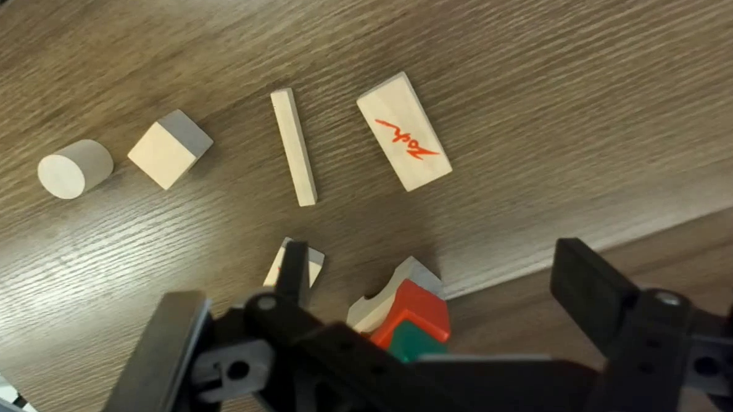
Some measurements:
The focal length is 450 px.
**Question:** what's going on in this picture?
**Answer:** a black gripper is hovering over a wood-grain surface with several pale wooden blocks on it, plus a red and a green piece near the gripper.

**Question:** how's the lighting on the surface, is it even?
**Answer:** not quite, there's a bright glare on the left side of the surface.

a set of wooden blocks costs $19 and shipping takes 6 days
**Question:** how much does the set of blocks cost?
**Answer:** $19

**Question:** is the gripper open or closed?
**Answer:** it's open, with its fingers spread apart.

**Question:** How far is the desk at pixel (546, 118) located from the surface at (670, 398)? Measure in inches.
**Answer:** ~7.6 in

